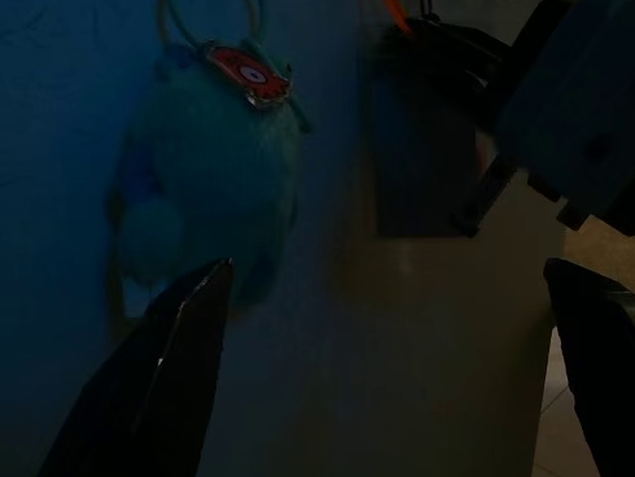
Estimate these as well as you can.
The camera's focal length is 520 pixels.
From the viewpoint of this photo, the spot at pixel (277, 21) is 21.5 centimeters away.
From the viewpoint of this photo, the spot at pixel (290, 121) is 18.5 centimeters away.
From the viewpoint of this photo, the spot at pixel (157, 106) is 16.4 centimeters away.
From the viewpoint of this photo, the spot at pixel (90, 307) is 18.7 centimeters away.
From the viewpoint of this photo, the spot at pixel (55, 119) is 16.6 centimeters away.
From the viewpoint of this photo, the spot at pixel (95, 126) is 17.2 centimeters away.
